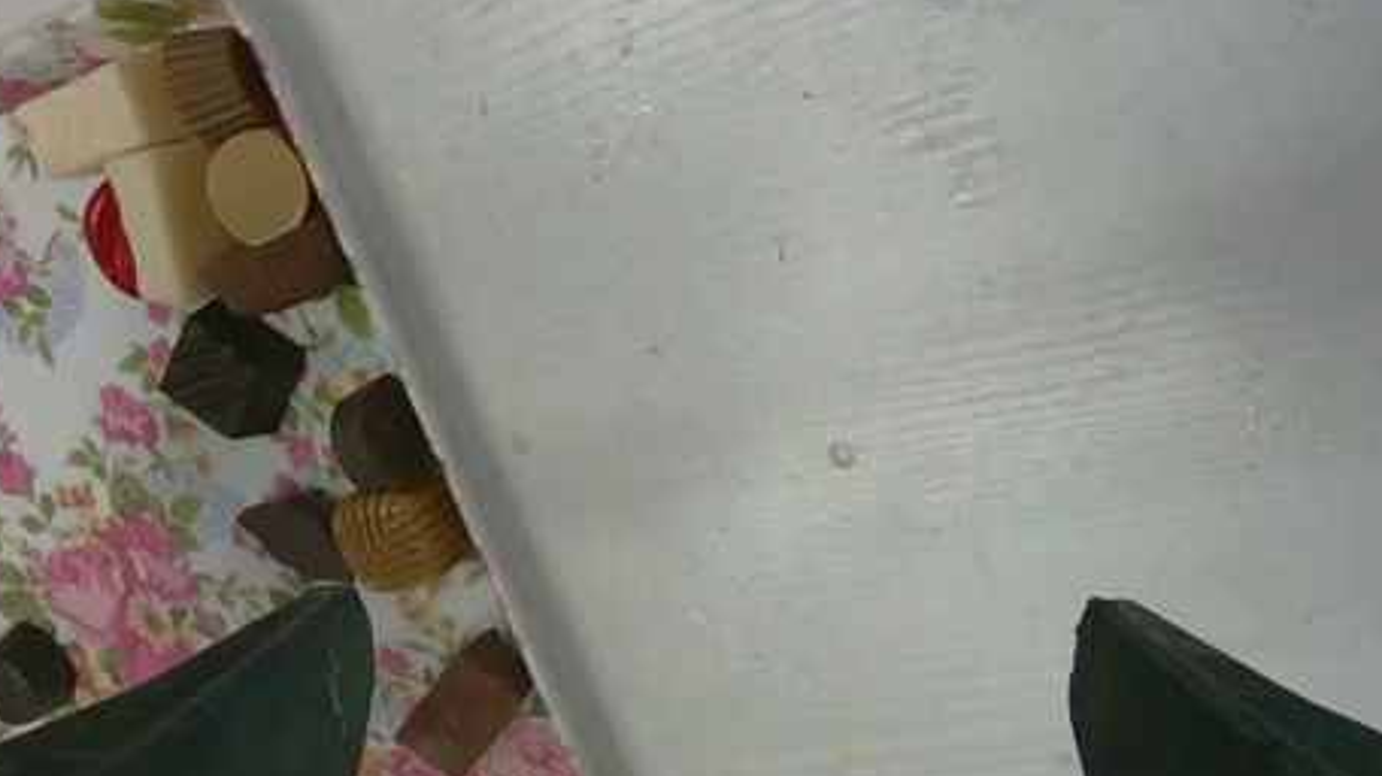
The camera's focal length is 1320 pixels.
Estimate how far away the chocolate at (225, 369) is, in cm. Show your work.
Actual span ≈ 2.9 cm
Edges: (176, 345), (290, 402)
Apparent span = √((290 − 176)² + (402 − 345)²) = 127 px
Depth = focal length × actual span / apparent span = 1320 × 2.9 / 127 = 30.1 cm
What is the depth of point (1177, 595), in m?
0.275
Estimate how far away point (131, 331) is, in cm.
33.2
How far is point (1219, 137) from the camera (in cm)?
23.9
